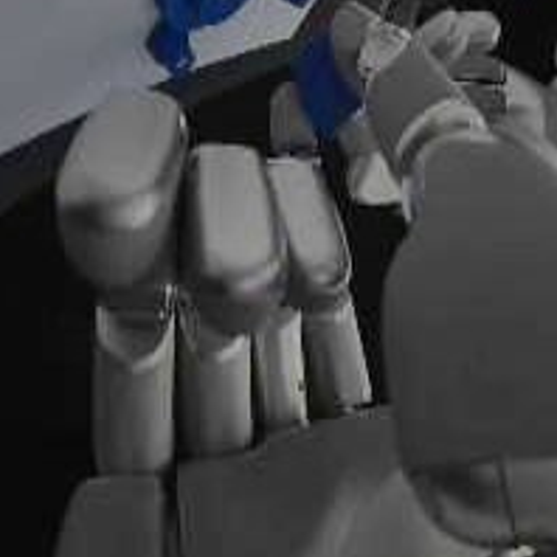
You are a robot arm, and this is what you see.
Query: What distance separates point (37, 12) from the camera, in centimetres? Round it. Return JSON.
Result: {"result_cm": 12}
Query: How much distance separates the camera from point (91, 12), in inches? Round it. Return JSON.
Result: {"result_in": 5}
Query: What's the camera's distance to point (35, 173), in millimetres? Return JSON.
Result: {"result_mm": 211}
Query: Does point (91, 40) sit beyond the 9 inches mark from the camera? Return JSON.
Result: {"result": false}
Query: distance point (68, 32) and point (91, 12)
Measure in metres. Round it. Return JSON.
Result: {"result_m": 0.01}
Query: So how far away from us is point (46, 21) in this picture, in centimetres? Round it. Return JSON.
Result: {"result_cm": 12}
